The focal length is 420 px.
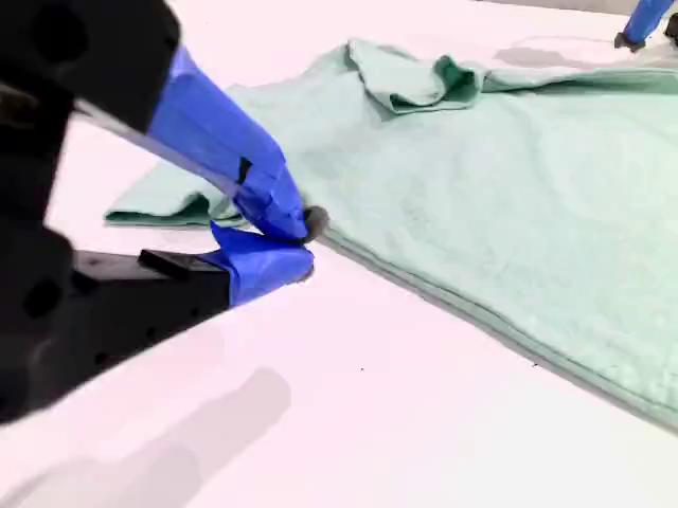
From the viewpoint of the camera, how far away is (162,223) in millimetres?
202
